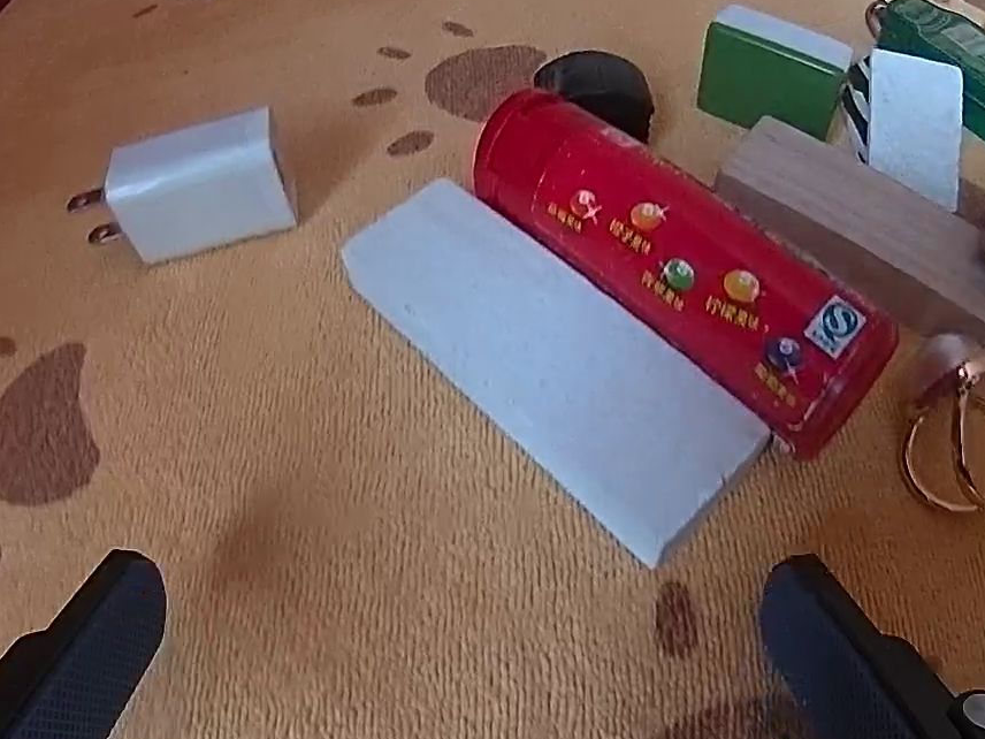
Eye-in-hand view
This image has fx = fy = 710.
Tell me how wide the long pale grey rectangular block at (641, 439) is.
Around 1.2 inches
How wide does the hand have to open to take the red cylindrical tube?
Around 1.0 inches
